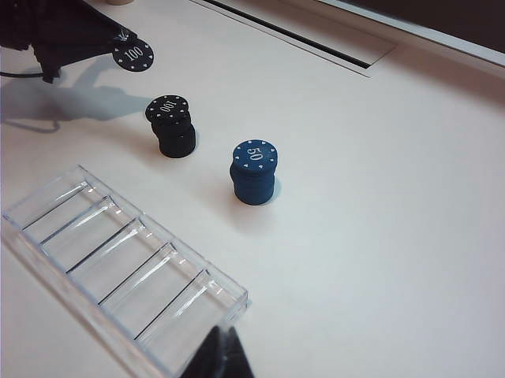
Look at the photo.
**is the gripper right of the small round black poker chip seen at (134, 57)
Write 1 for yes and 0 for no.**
1

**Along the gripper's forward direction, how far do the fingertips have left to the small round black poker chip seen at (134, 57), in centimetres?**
The forward offset of the small round black poker chip seen at (134, 57) from the gripper's fingertips along the tool axis is 31.3 cm.

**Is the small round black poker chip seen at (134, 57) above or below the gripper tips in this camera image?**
In the camera image, the small round black poker chip seen at (134, 57) is above the gripper tips.

